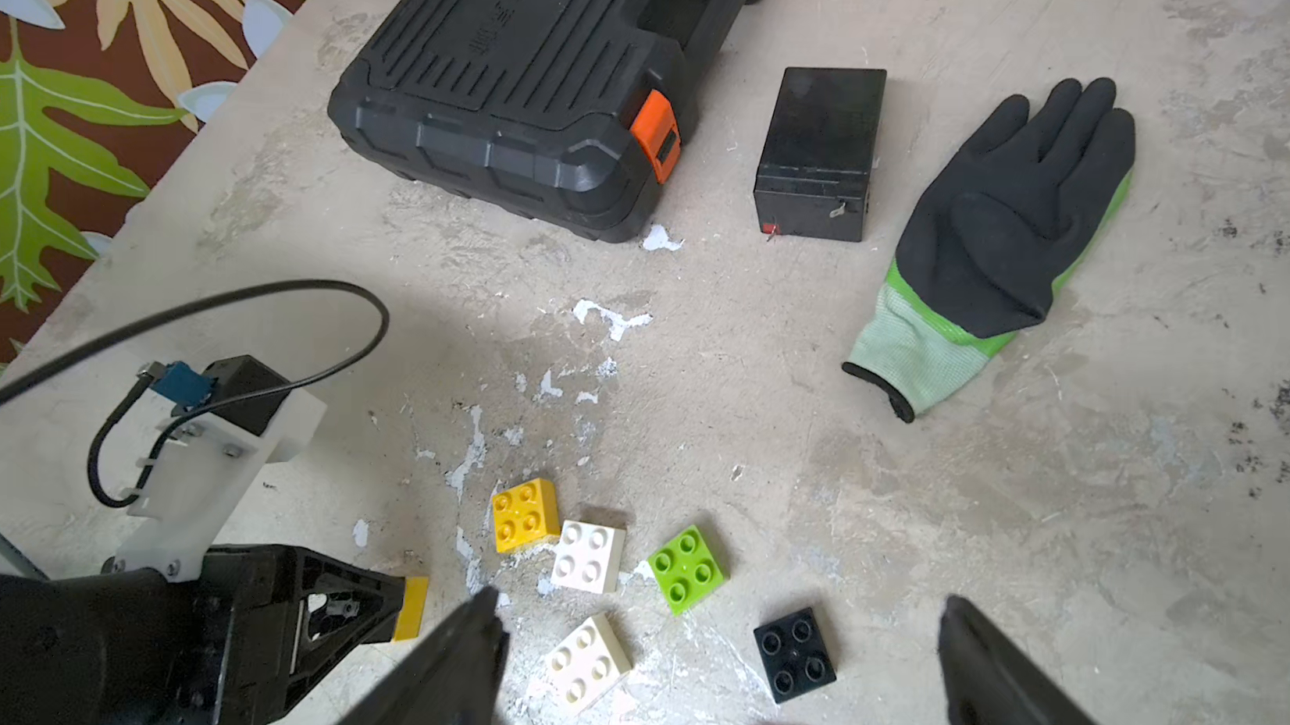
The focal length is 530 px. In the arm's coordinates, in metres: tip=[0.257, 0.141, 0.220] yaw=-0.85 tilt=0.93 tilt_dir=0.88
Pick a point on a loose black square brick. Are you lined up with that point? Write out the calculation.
Loose black square brick: pixel (796, 653)
Where the gripper would land, going straight down: (790, 613)
Gap right in the picture ≈ 0.002 m
Gap up in the picture ≈ -0.016 m
Picture right, in the arm's axes = (cos(yaw), sin(yaw)) = (cos(-0.85), sin(-0.85)) = (0.660, -0.751)
Picture up, in the arm's axes = (-sin(yaw), cos(yaw)) = (0.751, 0.660)
Move = gap right · picture right + gap up · picture up = 0.002 · (0.660, -0.751) + (-0.016) · (0.751, 0.660) = (-0.011, -0.012) m
Goal = tip + move = (0.257, 0.141) + (-0.011, -0.012) = (0.246, 0.129) m
Length of the move = √((-0.011)² + (-0.012)²) = 0.016 m
Lined up (within 0.02 m)? 0.016 < 0.02, so yes
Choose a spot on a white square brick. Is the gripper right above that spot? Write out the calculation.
White square brick: pixel (586, 555)
Where the gripper would land, going straight down: (790, 613)
Gap right in the picture ≈ -0.112 m
Gap up in the picture ≈ 0.026 m
Picture right, in the arm's axes = (cos(yaw), sin(yaw)) = (cos(-0.85), sin(-0.85)) = (0.660, -0.751)
Picture up, in the arm's axes = (-sin(yaw), cos(yaw)) = (0.751, 0.660)
Move = gap right · picture right + gap up · picture up = -0.112 · (0.660, -0.751) + 0.026 · (0.751, 0.660) = (-0.054, 0.101) m
Goal = tip + move = (0.257, 0.141) + (-0.054, 0.101) = (0.203, 0.242) m
Length of the move = √((-0.054)² + 0.101²) = 0.115 m
Lined up (within 0.02 m)? 0.115 ≥ 0.02, so no
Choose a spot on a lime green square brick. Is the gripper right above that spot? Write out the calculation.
Lime green square brick: pixel (688, 568)
Where the gripper would land, going straight down: (790, 613)
Gap right in the picture ≈ -0.054 m
Gap up in the picture ≈ 0.019 m
Picture right, in the arm's axes = (cos(yaw), sin(yaw)) = (cos(-0.85), sin(-0.85)) = (0.660, -0.751)
Picture up, in the arm's axes = (-sin(yaw), cos(yaw)) = (0.751, 0.660)
Move = gap right · picture right + gap up · picture up = -0.054 · (0.660, -0.751) + 0.019 · (0.751, 0.660) = (-0.021, 0.053) m
Goal = tip + move = (0.257, 0.141) + (-0.021, 0.053) = (0.236, 0.194) m
Length of the move = √((-0.021)² + 0.053²) = 0.057 m
Lined up (within 0.02 m)? 0.057 ≥ 0.02, so no
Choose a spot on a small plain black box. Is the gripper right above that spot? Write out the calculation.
Small plain black box: pixel (822, 155)
Where the gripper would land, going straight down: (790, 613)
Gap right in the picture ≈ 0.037 m
Gap up in the picture ≈ 0.239 m
Picture right, in the arm's axes = (cos(yaw), sin(yaw)) = (cos(-0.85), sin(-0.85)) = (0.660, -0.751)
Picture up, in the arm's axes = (-sin(yaw), cos(yaw)) = (0.751, 0.660)
Move = gap right · picture right + gap up · picture up = 0.037 · (0.660, -0.751) + 0.239 · (0.751, 0.660) = (0.204, 0.130) m
Goal = tip + move = (0.257, 0.141) + (0.204, 0.130) = (0.461, 0.271) m
Length of the move = √(0.204² + 0.130²) = 0.242 m
Lined up (within 0.02 m)? 0.242 ≥ 0.02, so no
